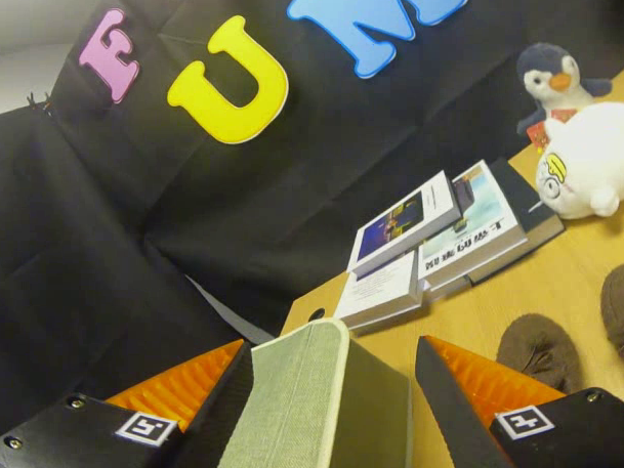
nearer the camera? the white plush toy at (596, 159) or the penguin plush at (550, 82) Answer: The white plush toy
How far is the surface at (337, 147) from me, looking through this camera? In centimeters, please. Roughly is fine. Answer: About 81 centimetres
If I'm looking through this camera, how far away is the surface at (584, 295)? In centimeters, please. Roughly is fine. Answer: About 28 centimetres
I'd like the distance from the camera to the surface at (86, 380). In centimeters, please. Roughly is fine. Answer: About 67 centimetres
When you look at this picture and think about how far things are from the camera, which would you say is nearer, the surface at (291, 46) or the surface at (258, 172)? Answer: The surface at (291, 46)
If I'm looking through this camera, how far away is the surface at (484, 2)? In centimeters, please. Roughly is fine. Answer: About 50 centimetres
please estimate depth for the surface at (495, 324)
In centimeters, please. Roughly is fine. Answer: About 37 centimetres
